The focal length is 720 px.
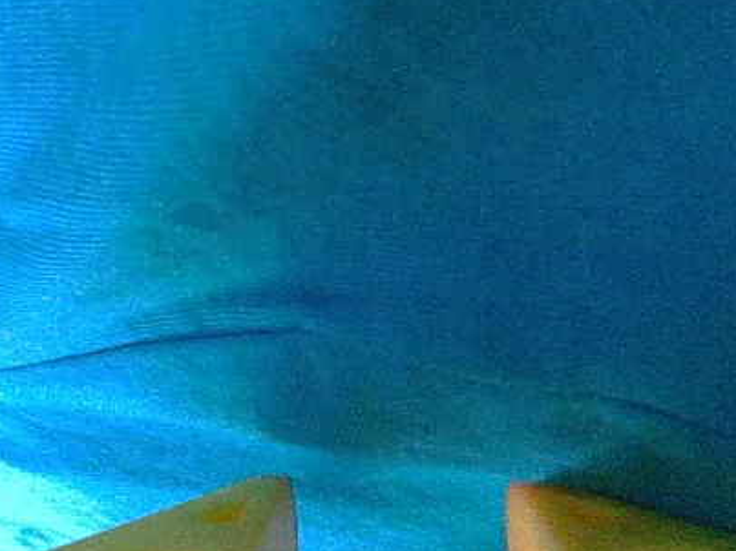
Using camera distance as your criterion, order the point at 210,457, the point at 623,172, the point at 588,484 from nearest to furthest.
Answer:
the point at 623,172 < the point at 588,484 < the point at 210,457

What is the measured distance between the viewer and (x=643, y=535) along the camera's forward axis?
7.3 centimetres

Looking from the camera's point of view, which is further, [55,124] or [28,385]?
[28,385]

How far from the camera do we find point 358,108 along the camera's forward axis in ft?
0.221

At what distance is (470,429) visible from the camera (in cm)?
8.5

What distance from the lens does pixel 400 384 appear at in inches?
3.37

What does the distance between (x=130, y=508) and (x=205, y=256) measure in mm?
61

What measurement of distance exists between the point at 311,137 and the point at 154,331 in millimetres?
40

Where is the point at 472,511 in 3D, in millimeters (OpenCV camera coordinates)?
(14, 31, 94)

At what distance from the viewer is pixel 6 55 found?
80 mm

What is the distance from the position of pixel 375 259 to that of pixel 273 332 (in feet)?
0.066

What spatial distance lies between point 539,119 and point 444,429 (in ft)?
0.137

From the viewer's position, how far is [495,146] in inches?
2.52

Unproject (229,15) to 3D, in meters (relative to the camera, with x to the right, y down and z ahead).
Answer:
(-0.013, -0.024, 0.067)

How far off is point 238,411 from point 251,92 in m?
0.046

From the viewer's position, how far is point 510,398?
80mm

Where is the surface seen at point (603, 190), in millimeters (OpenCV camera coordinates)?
(21, -7, 62)

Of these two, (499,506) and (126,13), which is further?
(499,506)

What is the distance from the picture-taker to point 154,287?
92mm

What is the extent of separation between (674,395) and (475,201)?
0.028m

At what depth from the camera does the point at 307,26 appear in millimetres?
64

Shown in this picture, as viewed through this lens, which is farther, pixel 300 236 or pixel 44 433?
pixel 44 433

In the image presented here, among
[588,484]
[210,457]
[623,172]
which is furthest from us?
[210,457]
